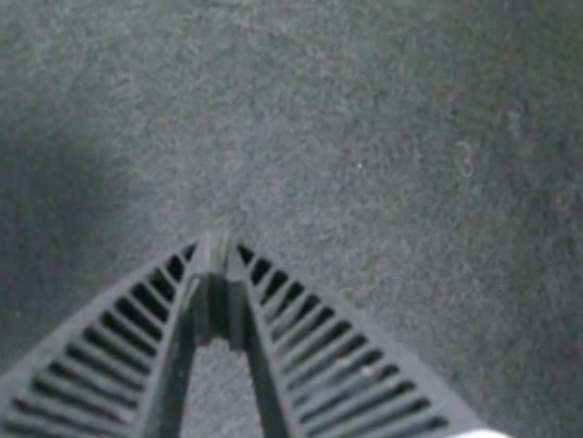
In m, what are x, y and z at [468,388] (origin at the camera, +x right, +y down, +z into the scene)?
(0.041, 0.039, 0.171)

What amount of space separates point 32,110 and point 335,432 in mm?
107

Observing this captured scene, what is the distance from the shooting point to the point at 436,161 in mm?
182

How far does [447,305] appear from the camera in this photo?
174mm

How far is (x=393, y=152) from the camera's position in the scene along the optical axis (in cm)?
17.9

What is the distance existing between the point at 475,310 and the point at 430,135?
0.045 meters

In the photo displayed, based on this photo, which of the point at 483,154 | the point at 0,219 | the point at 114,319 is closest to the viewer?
the point at 114,319

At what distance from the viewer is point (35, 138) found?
0.155m

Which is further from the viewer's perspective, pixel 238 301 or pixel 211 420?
pixel 211 420

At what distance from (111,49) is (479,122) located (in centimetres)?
9.7

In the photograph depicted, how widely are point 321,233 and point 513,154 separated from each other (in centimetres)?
6.0

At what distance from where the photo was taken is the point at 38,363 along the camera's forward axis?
0.296ft

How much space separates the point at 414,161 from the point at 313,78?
1.32 inches

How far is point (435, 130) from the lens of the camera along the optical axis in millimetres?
184

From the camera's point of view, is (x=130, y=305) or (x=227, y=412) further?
(x=227, y=412)

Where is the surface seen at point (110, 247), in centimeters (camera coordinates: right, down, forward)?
(-3.9, 0.6, 15.5)

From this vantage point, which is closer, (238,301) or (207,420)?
(238,301)

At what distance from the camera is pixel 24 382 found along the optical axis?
87mm

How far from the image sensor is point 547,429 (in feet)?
0.570

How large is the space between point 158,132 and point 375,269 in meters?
0.061

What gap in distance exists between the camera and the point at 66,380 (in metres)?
0.090

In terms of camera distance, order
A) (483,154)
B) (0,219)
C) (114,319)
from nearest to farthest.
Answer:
1. (114,319)
2. (0,219)
3. (483,154)

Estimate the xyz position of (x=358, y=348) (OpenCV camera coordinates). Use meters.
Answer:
(0.009, 0.017, 0.099)
